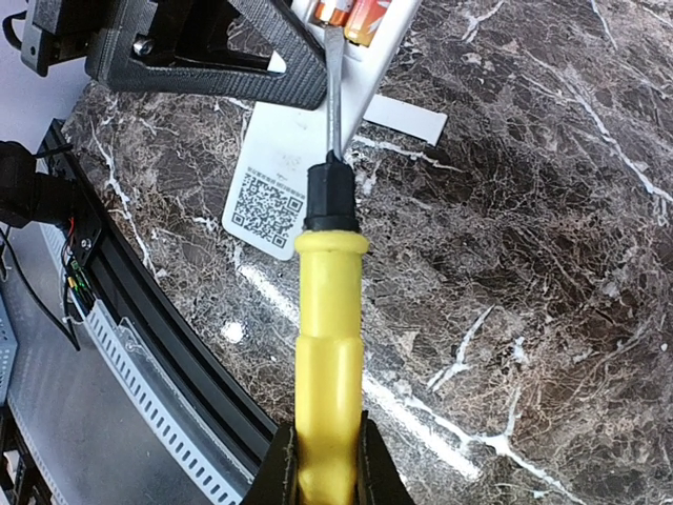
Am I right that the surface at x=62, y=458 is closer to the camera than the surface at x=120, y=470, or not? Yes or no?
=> No
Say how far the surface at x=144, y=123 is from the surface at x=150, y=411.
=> 32.0 cm
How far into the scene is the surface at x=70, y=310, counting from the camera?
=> 38.6 cm
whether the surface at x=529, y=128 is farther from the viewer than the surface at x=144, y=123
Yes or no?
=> No
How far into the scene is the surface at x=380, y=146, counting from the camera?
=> 26.3 cm
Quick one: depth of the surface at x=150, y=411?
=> 31.8 cm
